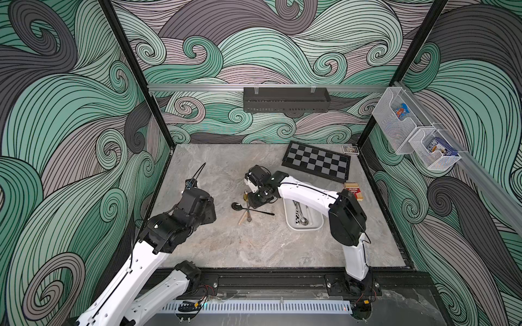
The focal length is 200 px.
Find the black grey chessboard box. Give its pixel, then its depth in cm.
(305, 157), 112.4 cm
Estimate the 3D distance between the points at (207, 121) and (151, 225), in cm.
80.8
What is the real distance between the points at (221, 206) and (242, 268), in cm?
29.6
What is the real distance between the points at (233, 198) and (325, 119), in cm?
68.6
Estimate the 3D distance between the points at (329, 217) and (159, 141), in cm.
103.1
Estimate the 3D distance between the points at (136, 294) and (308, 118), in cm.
105.4
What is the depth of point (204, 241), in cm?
85.7
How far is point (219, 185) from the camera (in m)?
1.050
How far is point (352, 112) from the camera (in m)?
1.104
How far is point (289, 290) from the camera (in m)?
0.739
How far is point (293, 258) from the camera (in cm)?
81.5
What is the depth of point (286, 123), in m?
1.171
